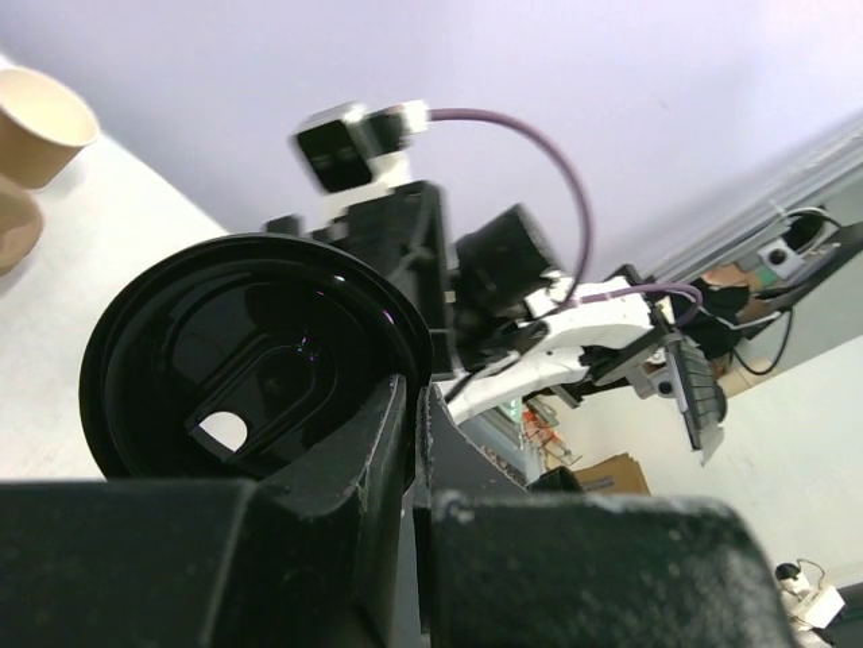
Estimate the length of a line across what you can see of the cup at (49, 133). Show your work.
Real size ≈ 9.7 cm
Opposite edges: (49, 77), (49, 181)
Size in pixels = 181 − 77 = 104 px
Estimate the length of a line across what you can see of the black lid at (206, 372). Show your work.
Real size ≈ 8.5 cm
Opposite edges: (87, 440), (379, 275)
Size in pixels = √((379 − 87)² + (440 − 275)²) = 335 px
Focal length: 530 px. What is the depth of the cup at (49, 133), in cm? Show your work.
Depth = focal length × real size ÷ size in pixels = 530 × 9.7 ÷ 104 = 49.4 cm
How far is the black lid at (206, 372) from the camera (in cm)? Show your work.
Depth = focal length × real size ÷ size in pixels = 530 × 8.5 ÷ 335 = 13.4 cm
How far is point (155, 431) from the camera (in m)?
0.14
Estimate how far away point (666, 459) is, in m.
2.54
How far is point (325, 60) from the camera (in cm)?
66.4
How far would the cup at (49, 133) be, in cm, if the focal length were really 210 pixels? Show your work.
Depth = focal length × real size ÷ size in pixels = 210 × 9.7 ÷ 104 = 19.6 cm
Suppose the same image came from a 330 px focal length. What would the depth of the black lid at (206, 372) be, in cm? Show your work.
Depth = focal length × real size ÷ size in pixels = 330 × 8.5 ÷ 335 = 8.4 cm
